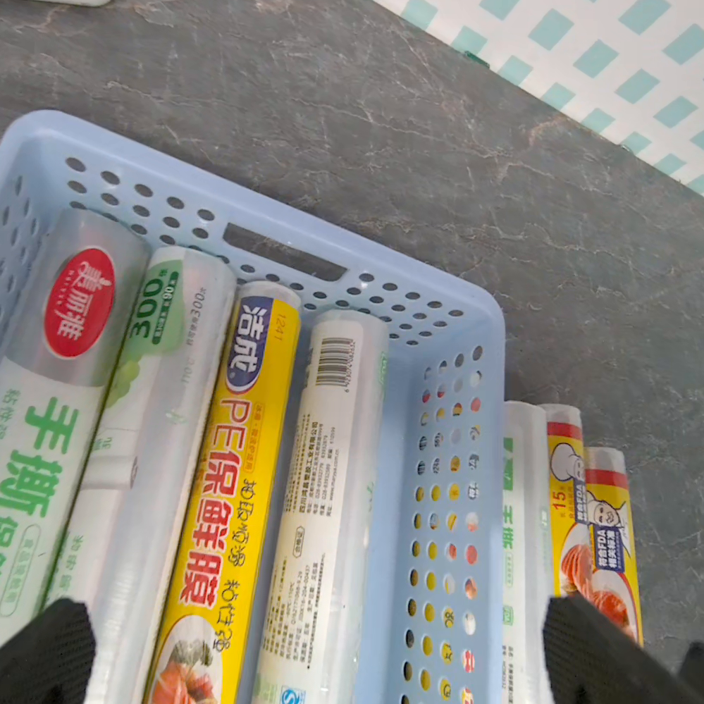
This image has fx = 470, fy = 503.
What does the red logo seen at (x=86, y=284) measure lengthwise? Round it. 5 centimeters
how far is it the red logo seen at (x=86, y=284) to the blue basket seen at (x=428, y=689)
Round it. 25 centimeters
